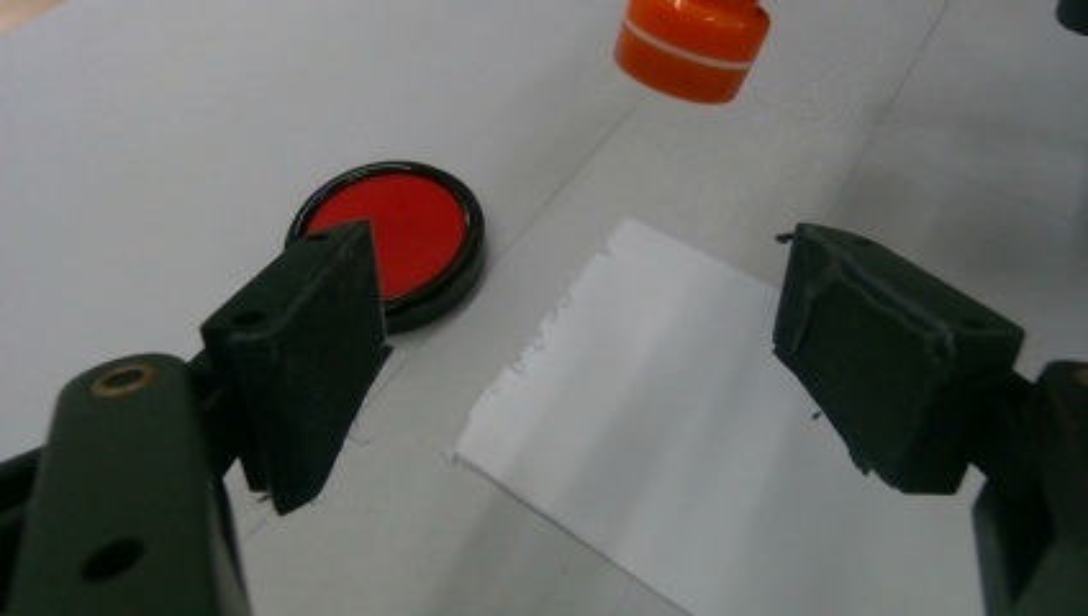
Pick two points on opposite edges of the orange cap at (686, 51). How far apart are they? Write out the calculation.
Physical size ≈ 2.4 cm
Edge pixels: (617, 51), (755, 51)
Size in the image = 755 − 617 = 138 px
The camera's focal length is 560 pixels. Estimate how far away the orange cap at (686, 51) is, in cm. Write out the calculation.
Distance from the camera = focal length × physical size / size in the image = 560 × 2.4 / 138 = 9.7 cm
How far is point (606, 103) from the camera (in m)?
0.24
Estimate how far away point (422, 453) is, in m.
0.16
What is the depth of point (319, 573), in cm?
14.7
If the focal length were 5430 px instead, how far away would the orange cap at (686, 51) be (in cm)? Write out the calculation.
Distance from the camera = focal length × physical size / size in the image = 5430 × 2.4 / 138 = 94.4 cm
